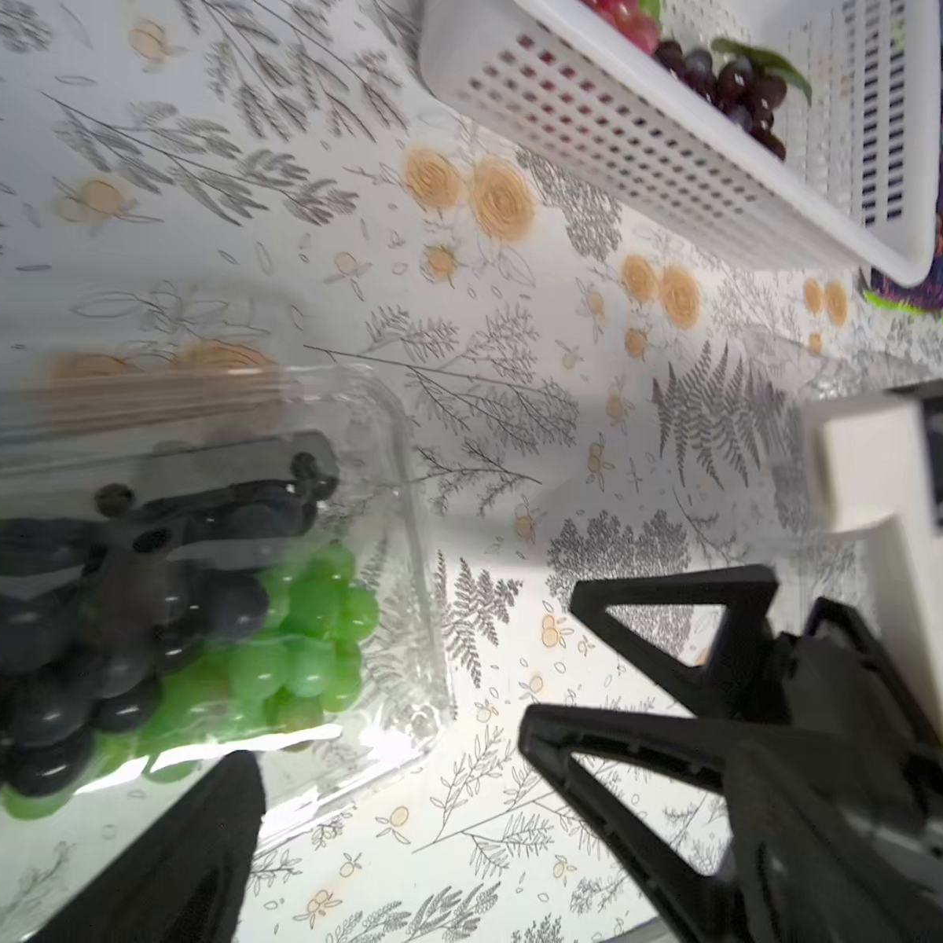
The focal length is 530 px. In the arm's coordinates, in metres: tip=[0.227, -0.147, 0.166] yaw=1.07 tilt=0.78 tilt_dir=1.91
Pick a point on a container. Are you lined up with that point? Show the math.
Container: pixel (57, 591)
Going straight down, the gripper lands at: (323, 650)
Gap right in the image: about -0.071 m
Gap up in the image: about 0.025 m
Image right, in the arm's axes = (cos(yaw), sin(yaw)) = (cos(1.07), sin(1.07)) = (0.480, 0.877)
Image up, in the arm's axes = (-sin(yaw), cos(yaw)) = (-0.877, 0.480)
Move = gap right * image right + gap up * image up = -0.071 * (0.480, 0.877) + 0.025 * (-0.877, 0.480) = (-0.056, -0.050) m
Target = tip + move = (0.227, -0.147) + (-0.056, -0.050) = (0.171, -0.197) m
Distance to move = sqrt((-0.056)^2 + (-0.050)^2) = 0.075 m
Lined up (within 0.02 m)? 0.075 >= 0.02, so no
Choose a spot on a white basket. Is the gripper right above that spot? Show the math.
White basket: pixel (534, 67)
Going straight down, the gripper lands at: (323, 650)
Gap right in the image: about 0.073 m
Gap up in the image: about 0.212 m
Image right, in the arm's axes = (cos(yaw), sin(yaw)) = (cos(1.07), sin(1.07)) = (0.480, 0.877)
Image up, in the arm's axes = (-sin(yaw), cos(yaw)) = (-0.877, 0.480)
Move = gap right * image right + gap up * image up = 0.073 * (0.480, 0.877) + 0.212 * (-0.877, 0.480) = (-0.151, 0.166) m
Target = tip + move = (0.227, -0.147) + (-0.151, 0.166) = (0.076, 0.019) m
Distance to move = sqrt((-0.151)^2 + 0.166^2) = 0.224 m
Lined up (within 0.02 m)? 0.224 >= 0.02, so no
